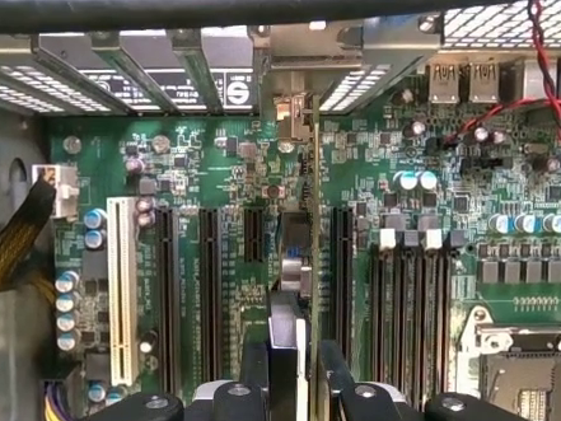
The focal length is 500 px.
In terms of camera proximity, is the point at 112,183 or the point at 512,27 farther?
the point at 112,183

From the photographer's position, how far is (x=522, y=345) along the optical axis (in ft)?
0.80

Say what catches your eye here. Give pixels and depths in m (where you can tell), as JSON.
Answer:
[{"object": "CPU socket", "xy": [533, 386], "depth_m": 0.245}, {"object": "gpu", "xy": [288, 340]}]

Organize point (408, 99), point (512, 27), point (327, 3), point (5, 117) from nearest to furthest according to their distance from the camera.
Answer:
point (327, 3) < point (512, 27) < point (5, 117) < point (408, 99)

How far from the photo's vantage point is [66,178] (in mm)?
217

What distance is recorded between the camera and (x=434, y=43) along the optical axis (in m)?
0.13

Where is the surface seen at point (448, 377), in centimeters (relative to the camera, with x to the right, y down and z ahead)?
(8.1, 8.0, 24.2)

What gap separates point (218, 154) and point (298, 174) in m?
0.04

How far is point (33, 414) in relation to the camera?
0.22m

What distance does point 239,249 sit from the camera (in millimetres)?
237

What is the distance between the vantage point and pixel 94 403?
23.0 centimetres

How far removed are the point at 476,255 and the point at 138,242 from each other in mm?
161

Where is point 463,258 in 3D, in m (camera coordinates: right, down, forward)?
(0.087, 0.023, 0.243)

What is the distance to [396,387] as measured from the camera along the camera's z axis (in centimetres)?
24.1

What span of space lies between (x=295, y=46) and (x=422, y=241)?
0.13m

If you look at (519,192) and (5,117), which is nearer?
(5,117)

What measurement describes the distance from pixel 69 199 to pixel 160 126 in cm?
5.3

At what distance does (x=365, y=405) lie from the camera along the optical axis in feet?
0.35
